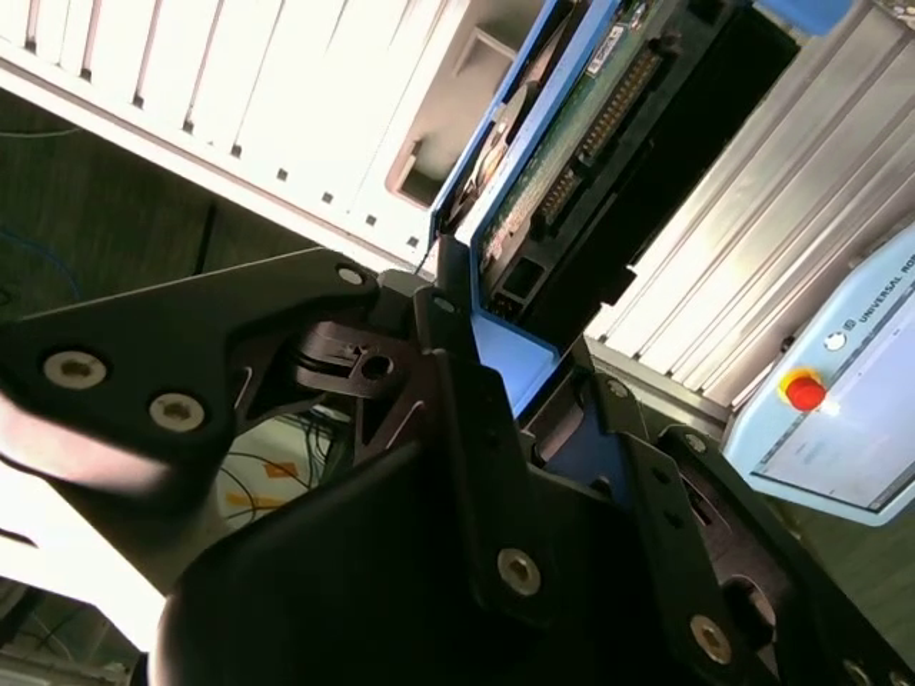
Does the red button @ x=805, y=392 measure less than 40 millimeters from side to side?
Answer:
Yep.
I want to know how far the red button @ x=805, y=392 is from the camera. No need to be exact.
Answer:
Roughly 484 millimeters from the viewpoint.
